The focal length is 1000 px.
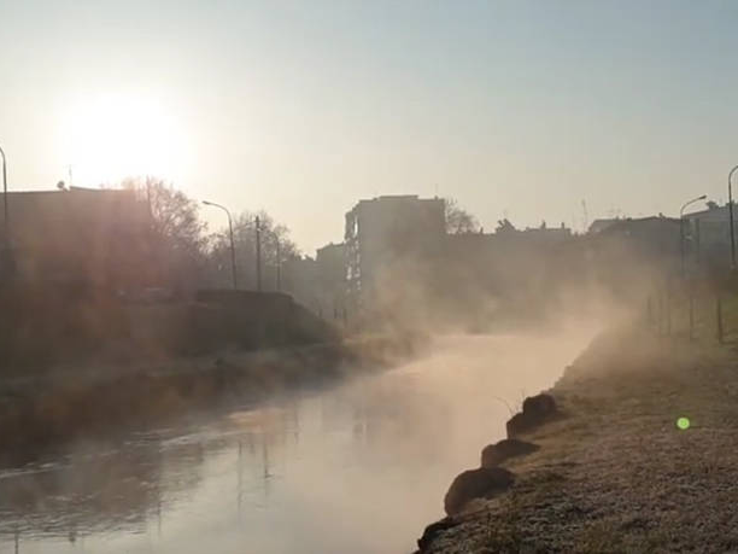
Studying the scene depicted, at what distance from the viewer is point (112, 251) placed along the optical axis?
7492 cm

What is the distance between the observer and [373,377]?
5617 centimetres

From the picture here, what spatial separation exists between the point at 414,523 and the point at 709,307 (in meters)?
41.7

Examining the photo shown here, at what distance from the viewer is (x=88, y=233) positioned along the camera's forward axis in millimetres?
74582

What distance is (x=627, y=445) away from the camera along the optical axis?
16467 millimetres

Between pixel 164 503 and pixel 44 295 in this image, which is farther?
pixel 44 295

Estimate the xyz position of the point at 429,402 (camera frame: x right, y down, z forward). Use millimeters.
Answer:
(2365, 4875, 38985)

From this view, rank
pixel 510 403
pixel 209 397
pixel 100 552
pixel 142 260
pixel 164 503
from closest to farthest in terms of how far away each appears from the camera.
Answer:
1. pixel 100 552
2. pixel 164 503
3. pixel 510 403
4. pixel 209 397
5. pixel 142 260

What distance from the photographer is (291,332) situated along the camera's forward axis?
239ft

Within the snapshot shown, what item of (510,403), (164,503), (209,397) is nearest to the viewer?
(164,503)

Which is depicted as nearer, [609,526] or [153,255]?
[609,526]

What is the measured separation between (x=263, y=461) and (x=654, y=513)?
1582cm

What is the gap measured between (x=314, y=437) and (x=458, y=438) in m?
5.23

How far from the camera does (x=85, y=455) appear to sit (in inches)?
1128

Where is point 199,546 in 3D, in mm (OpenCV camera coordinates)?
(-2799, 4442, 16500)

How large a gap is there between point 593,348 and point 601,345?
0.52m

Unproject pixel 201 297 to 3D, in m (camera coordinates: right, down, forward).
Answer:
(-11.87, 1.46, 70.99)

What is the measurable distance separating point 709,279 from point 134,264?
4131 cm

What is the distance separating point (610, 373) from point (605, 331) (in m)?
39.7

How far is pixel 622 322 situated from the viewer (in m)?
76.0

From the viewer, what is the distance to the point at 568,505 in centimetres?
1206

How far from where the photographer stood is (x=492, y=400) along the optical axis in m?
37.6

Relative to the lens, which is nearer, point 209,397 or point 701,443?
point 701,443
